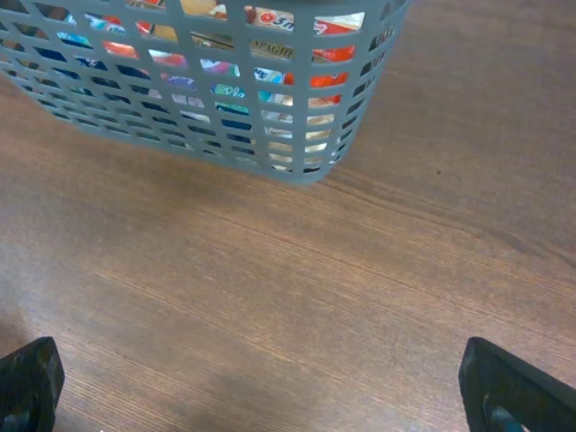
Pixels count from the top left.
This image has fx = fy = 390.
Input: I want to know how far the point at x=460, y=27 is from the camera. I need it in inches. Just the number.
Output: 20.1
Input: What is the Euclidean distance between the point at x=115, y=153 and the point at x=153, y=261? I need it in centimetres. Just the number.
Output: 14.6
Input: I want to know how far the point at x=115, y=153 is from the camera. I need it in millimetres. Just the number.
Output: 446
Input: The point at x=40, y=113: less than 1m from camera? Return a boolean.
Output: true
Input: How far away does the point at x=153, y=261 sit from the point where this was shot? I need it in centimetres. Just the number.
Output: 39.4
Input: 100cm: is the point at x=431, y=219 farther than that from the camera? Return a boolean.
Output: false
